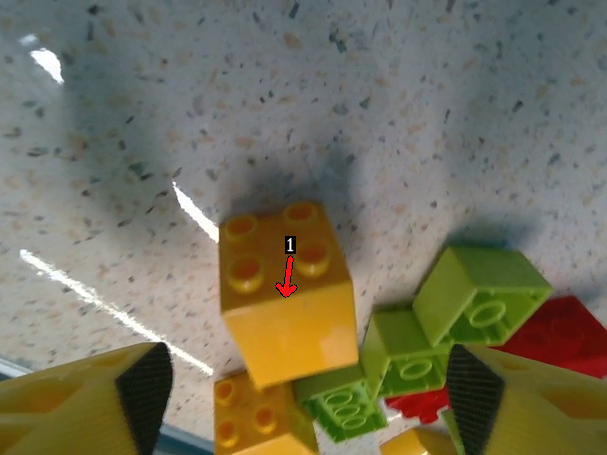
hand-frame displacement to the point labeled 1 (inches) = 0.2 to the left, 0.8 up, 0.1 forward
